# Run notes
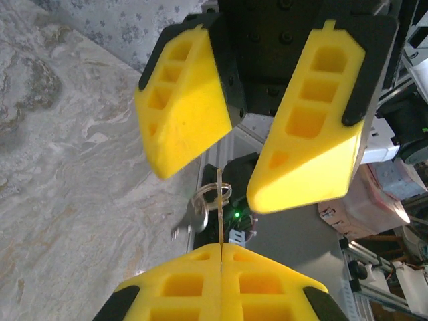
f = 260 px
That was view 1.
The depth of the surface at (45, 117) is 39.9cm.
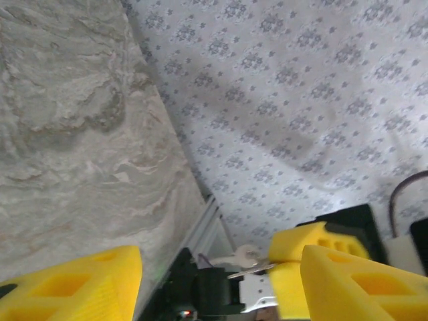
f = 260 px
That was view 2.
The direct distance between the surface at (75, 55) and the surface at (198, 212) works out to 43.9cm.
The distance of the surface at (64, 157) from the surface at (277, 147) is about 47.8cm.
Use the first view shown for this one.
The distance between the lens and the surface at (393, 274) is 86.9cm.
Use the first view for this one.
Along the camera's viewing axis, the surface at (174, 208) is 46.6cm out.
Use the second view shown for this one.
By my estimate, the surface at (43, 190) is 34.4cm from the camera.
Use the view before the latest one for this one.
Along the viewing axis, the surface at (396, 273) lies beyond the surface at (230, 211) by 41.1cm.
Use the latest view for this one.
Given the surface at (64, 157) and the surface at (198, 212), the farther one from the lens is the surface at (198, 212).
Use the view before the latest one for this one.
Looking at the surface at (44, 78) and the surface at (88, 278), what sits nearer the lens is the surface at (88, 278).
